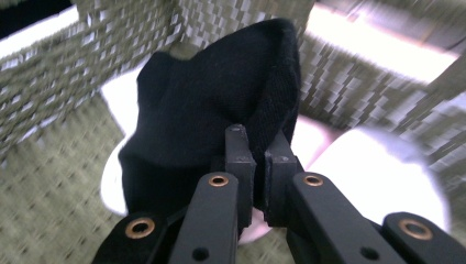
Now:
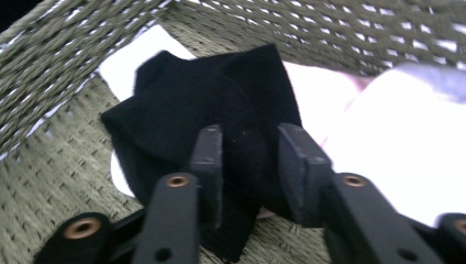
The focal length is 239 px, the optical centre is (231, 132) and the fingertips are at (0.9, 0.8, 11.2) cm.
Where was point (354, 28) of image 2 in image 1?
[331, 86]
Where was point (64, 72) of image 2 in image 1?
[68, 88]
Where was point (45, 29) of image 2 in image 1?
[62, 50]
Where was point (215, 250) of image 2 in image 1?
out of view
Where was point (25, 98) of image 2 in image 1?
[27, 107]
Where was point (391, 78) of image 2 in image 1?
[354, 136]
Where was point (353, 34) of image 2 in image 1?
[330, 90]
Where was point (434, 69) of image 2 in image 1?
[387, 133]
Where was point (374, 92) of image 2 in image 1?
[340, 145]
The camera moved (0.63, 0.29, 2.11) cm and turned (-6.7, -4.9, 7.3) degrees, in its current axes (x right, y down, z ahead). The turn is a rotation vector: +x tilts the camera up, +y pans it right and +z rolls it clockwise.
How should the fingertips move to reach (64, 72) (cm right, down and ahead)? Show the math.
Match in image 1: (68, 88)
Lens distortion: small
Corrected for the turn = (68, 88) rotated by (6.7, 4.9, -7.3) degrees = (87, 81)
Shift in x = 87 - 64 = 23 px
Pixels from centre = 87 - 231 = -144 px
Depth = (focal length * move right - pixels from centre * move ahead) / shift = (239 * 0.63 - (-144) * 2.11) / 23 = (150.57 - (-303.84)) / 23 = 454.41 / 23 = 19.8 cm
Right of the camera ~ -14.0 cm
Down from the camera ~ -5.1 cm
From the fingertips = (right, down, depth) - fingertips = (-14.0, -5.1, 19.8) - (0.9, 0.8, 11.2) = (-14.9, -5.9, 8.6) cm
Between the fingers? no
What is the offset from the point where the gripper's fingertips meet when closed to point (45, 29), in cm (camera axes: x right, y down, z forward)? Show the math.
Match in image 1: (62, 50)
Lens distortion: small
Corrected for the turn = (62, 50) rotated by (6.7, 4.9, -7.3) degrees = (74, 44)
Shift in x = 74 - 45 = 29 px
Pixels from centre = 74 - 231 = -157 px
Depth = (focal length * move right - pixels from centre * move ahead) / shift = (239 * 0.63 - (-157) * 2.11) / 29 = (150.57 - (-331.27)) / 29 = 481.84 / 29 = 16.6 cm
Right of the camera ~ -13.1 cm
Down from the camera ~ -7.3 cm
From the fingertips = (right, down, depth) - fingertips = (-13.1, -7.3, 16.6) - (0.9, 0.8, 11.2) = (-14.0, -8.1, 5.4) cm
Between the fingers? no
